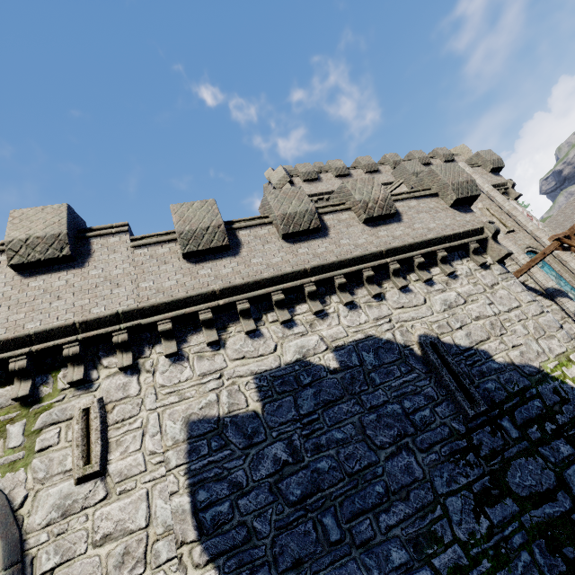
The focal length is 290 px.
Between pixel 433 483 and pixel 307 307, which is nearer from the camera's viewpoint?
pixel 433 483

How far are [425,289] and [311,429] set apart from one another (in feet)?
18.8

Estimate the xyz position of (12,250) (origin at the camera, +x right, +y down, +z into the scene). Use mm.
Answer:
(-6836, -926, 7137)

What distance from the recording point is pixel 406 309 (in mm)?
8742

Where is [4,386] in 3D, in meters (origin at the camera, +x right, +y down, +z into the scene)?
(-6.12, 2.15, 6.23)

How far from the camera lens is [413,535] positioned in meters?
5.65

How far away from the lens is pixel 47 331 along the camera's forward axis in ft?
21.3

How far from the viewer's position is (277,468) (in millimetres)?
6012

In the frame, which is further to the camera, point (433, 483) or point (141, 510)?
point (433, 483)

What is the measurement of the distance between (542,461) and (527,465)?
43cm

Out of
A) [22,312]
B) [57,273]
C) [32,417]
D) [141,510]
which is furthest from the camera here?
[57,273]

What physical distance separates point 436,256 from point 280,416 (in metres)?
7.41

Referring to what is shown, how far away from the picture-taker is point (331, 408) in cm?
683

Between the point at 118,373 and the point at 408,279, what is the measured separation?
866cm

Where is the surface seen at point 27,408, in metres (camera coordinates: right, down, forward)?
(-5.47, 2.54, 6.05)

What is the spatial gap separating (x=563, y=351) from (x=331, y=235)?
7.72 meters

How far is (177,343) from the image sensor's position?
7270 mm

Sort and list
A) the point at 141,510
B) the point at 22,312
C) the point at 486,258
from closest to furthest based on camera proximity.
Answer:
1. the point at 141,510
2. the point at 22,312
3. the point at 486,258

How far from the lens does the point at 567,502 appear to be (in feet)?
20.7

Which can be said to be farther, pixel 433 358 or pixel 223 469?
pixel 433 358

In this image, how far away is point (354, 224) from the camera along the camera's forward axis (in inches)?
390

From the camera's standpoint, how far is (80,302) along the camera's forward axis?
23.0 feet

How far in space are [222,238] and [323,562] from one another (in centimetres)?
759
